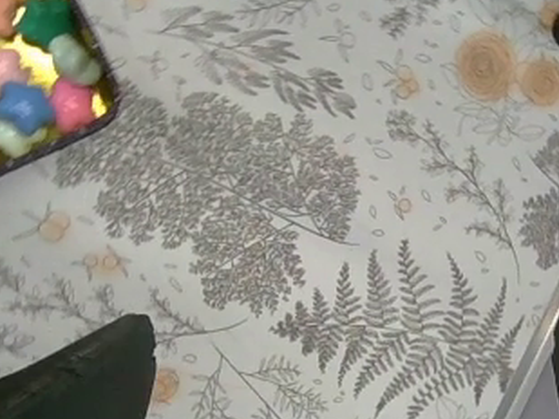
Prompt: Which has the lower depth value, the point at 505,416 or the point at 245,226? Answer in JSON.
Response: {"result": "point at 245,226"}

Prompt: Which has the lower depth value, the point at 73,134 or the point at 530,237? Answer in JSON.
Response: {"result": "point at 73,134"}

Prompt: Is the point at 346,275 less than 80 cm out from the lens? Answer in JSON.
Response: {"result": true}

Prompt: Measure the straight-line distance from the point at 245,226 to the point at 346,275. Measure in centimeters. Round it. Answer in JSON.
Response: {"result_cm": 6}

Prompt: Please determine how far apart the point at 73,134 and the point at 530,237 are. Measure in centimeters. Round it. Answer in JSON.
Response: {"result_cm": 26}

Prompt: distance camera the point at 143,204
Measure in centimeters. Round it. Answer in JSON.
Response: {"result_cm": 35}

